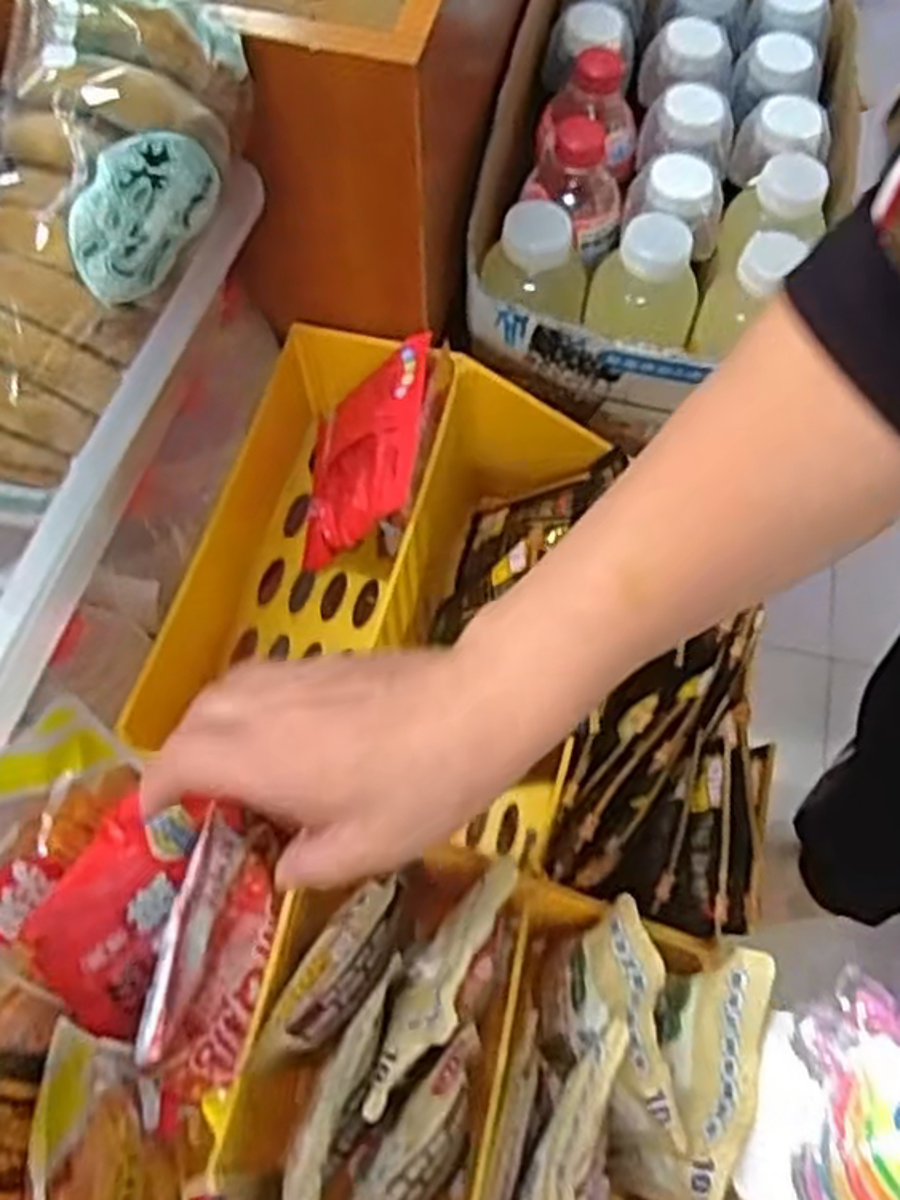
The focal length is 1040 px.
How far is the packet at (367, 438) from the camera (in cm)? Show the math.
Edge pixels: (426, 335), (307, 569)
True span: about 14.6 cm
Span in the image = sqrt((426 - 307)^2 + (569 - 335)^2) = 263 px
Depth = focal length * true span / span in the image = 1040 * 14.6 / 263 = 57.7 cm
